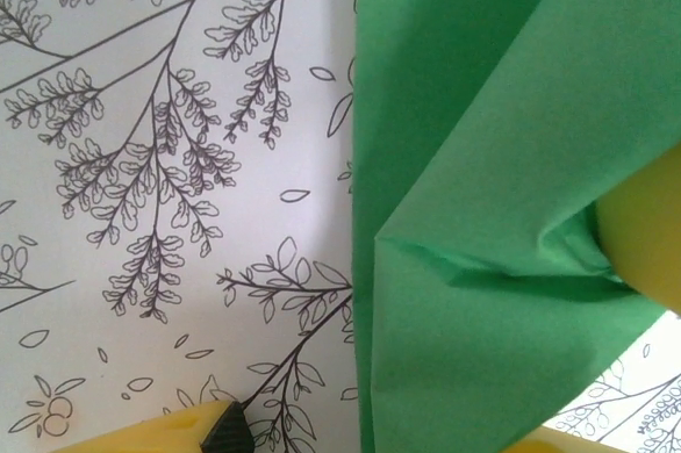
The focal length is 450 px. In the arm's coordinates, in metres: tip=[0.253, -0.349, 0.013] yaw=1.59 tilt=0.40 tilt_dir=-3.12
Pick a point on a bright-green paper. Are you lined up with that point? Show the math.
Bright-green paper: at (514, 303)
Where the gripper would land: (324, 417)
Gap right in the image ≈ 0.027 m
Gap up in the image ≈ 0.027 m
Image right, in the arm's axes = (cos(yaw), sin(yaw)) = (cos(1.59), sin(1.59)) = (-0.019, 1.000)
Image up, in the arm's axes = (-sin(yaw), cos(yaw)) = (-1.000, -0.019)
Move = gap right × image right + gap up × image up = 0.027 × (-0.019, 1.000) + 0.027 × (-1.000, -0.019) = (-0.028, 0.026) m
New position = tip + move = (0.253, -0.349) + (-0.028, 0.026) = (0.225, -0.323) m
Length of the move = √((-0.028)² + 0.026²) = 0.038 m
Lined up (within 0.02 m)? 0.038 ≥ 0.02, so no
